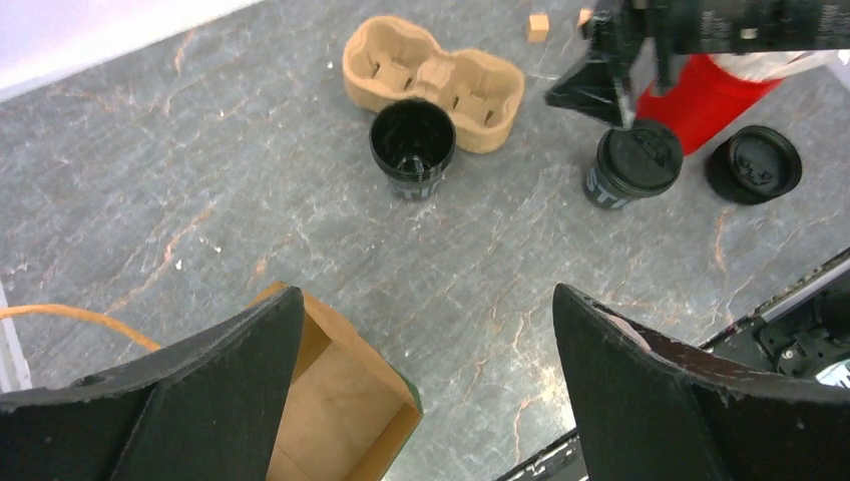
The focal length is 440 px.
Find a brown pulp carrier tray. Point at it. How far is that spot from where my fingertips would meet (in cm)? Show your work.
Where the fingertips would meet: at (426, 296), depth ~ 14.9 cm
Brown pulp carrier tray: at (399, 67), depth ~ 55.0 cm
Ahead = object depth - fingertip depth = 55.0 - 14.9 = 40.1 cm
Right of the fingertips ~ -3.9 cm
Down from the fingertips ~ -24.0 cm
Straight-line distance = sqrt(ahead**2 + right**2 + down**2) = sqrt(40.1**2 + (-3.9)**2 + (-24.0)**2) = 46.9 cm
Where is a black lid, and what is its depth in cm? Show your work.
Location: (754, 164)
Opposite edges: (721, 195), (789, 141)
Apparent size = sqrt((789 - 721)**2 + (195 - 141)**2) = 87 px
True size ~ 10.1 cm
Depth = focal length * true size / apparent size = 440 * 10.1 / 87 = 51.1 cm
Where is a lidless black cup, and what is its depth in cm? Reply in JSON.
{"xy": [411, 135], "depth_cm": 50.1}
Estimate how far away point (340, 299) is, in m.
0.505
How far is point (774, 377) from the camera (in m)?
0.075
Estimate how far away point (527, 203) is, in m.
0.547
